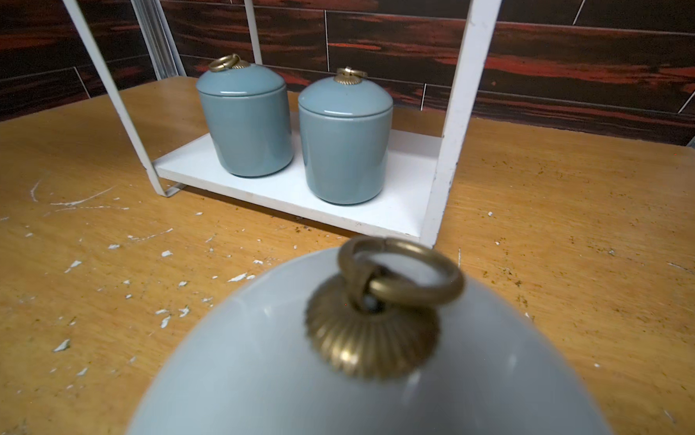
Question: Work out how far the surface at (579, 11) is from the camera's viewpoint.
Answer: From where the picture was taken, the surface at (579, 11) is about 40.1 centimeters away.

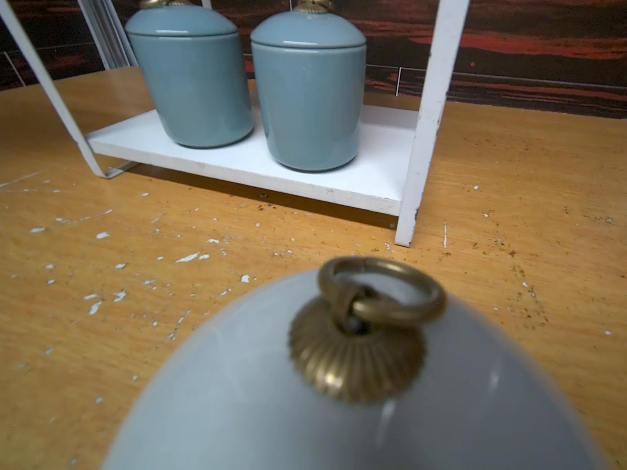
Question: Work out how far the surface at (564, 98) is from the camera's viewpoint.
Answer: From where the picture was taken, the surface at (564, 98) is about 43.3 centimeters away.

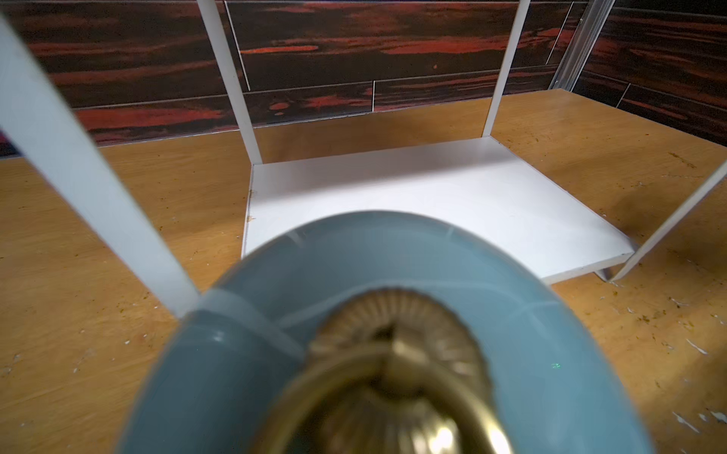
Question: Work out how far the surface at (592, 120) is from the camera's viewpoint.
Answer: From where the picture was taken, the surface at (592, 120) is about 46.8 centimeters away.

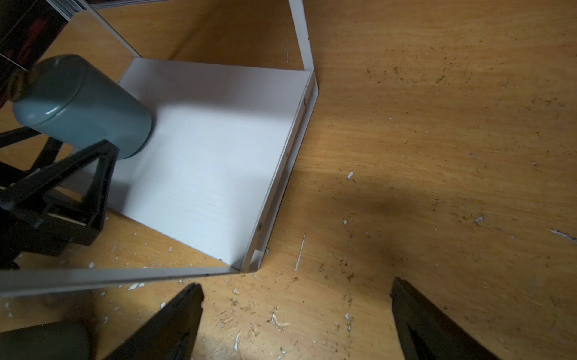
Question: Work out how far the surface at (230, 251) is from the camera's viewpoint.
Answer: From where the picture was taken, the surface at (230, 251) is about 17.2 centimeters away.

